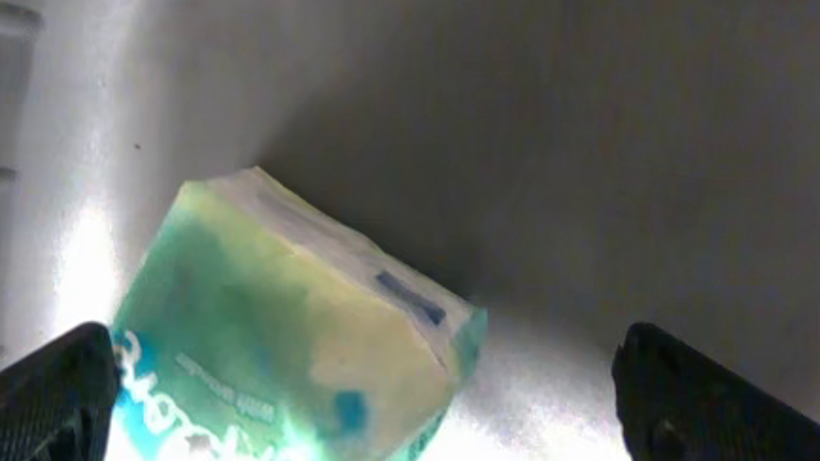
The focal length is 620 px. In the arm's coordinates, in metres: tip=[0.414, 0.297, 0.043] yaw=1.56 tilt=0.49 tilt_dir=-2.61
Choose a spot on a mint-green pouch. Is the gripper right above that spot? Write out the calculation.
Mint-green pouch: pixel (299, 346)
Where the gripper would land: (353, 360)
Error right in the image ≈ -0.005 m
Error up in the image ≈ 0.005 m
Image right, in the arm's axes = (cos(yaw), sin(yaw)) = (cos(1.56), sin(1.56)) = (0.011, 1.000)
Image up, in the arm's axes = (-sin(yaw), cos(yaw)) = (-1.000, 0.011)
Move = error right · image right + error up · image up = -0.005 · (0.011, 1.000) + 0.005 · (-1.000, 0.011) = (-0.005, -0.005) m
New position = tip + move = (0.414, 0.297) + (-0.005, -0.005) = (0.409, 0.292) m
Distance to move = √((-0.005)² + (-0.005)²) = 0.007 m
Lined up (within 0.02 m)? 0.007 < 0.02, so yes
